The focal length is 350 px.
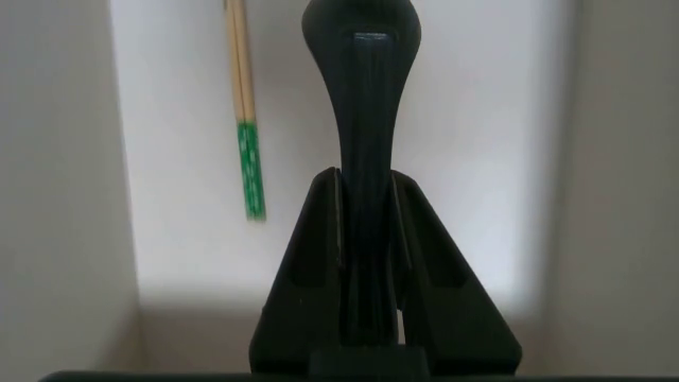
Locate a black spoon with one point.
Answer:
(363, 64)

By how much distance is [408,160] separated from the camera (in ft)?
0.814

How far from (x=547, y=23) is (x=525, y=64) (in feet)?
0.092

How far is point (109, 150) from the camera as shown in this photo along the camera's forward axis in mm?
242

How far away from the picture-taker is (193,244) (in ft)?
0.874

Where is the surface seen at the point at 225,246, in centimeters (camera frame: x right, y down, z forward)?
(-8.6, 4.3, 26.6)

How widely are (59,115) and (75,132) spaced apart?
1.4cm

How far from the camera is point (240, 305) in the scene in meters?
0.274

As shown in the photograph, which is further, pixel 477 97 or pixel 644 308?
pixel 477 97

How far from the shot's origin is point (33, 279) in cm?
19.0

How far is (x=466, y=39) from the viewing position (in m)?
0.232

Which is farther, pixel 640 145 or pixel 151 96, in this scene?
pixel 151 96

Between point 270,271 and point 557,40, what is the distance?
25.9cm

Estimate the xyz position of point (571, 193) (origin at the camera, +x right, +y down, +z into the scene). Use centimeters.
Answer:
(15.3, 0.2, 22.6)

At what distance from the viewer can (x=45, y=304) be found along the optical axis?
0.197m

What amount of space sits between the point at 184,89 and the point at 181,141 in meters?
0.037

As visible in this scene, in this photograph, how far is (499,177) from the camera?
246 mm
